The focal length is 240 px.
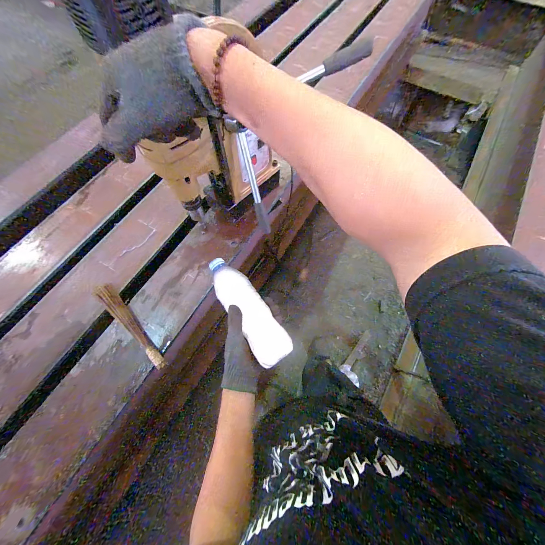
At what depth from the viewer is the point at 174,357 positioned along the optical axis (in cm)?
52.2

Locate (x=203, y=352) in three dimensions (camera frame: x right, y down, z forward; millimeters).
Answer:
(-155, 178, 538)

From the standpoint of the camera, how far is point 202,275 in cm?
60.8

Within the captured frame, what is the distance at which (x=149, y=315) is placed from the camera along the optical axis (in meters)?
0.552

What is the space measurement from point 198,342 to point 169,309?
10.5cm

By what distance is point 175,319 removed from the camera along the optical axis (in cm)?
56.0

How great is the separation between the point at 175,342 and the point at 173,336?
15 millimetres

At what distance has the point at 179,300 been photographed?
57.6cm

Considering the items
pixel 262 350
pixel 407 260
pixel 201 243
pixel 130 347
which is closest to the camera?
pixel 407 260

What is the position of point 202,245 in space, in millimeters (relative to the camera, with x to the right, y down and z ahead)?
(-181, -69, 626)

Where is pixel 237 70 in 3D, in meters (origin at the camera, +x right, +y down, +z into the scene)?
(-0.027, -0.158, 0.189)

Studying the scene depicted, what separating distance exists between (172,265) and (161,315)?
0.409 feet

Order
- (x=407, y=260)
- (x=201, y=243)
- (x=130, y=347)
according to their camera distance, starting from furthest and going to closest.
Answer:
1. (x=201, y=243)
2. (x=130, y=347)
3. (x=407, y=260)

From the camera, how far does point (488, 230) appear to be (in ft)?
0.618

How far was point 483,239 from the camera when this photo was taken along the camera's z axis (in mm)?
191

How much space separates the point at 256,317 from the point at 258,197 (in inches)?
10.40

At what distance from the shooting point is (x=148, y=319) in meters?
0.547

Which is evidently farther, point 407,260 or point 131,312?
point 131,312

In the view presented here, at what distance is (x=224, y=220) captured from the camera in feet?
2.053

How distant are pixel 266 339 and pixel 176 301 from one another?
264 mm

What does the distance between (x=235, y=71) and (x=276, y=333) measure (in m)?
0.370

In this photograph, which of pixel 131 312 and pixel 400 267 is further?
pixel 131 312

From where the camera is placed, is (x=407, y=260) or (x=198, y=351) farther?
(x=198, y=351)
